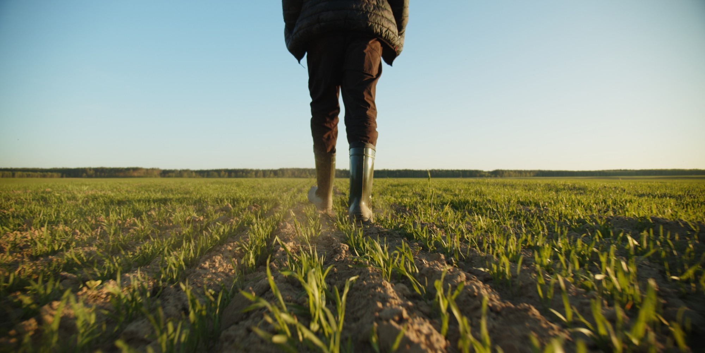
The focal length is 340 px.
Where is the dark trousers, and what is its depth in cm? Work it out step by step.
Pixel: (347, 79)
Endpoints: (333, 151), (347, 34)
Size in pixels = sqrt((347 - 333)**2 + (151 - 34)**2) = 118 px
Real size ~ 51.8 cm
Depth = focal length * real size / size in pixels = 340 * 51.8 / 118 = 149.3 cm
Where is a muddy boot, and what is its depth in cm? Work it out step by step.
Pixel: (361, 182)
Endpoints: (359, 222), (362, 142)
Size in pixels = sqrt((362 - 359)**2 + (222 - 142)**2) = 80 px
Real size ~ 35.2 cm
Depth = focal length * real size / size in pixels = 340 * 35.2 / 80 = 149.6 cm
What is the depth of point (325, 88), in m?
1.56
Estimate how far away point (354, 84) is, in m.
1.47
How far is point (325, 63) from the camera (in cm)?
150.6
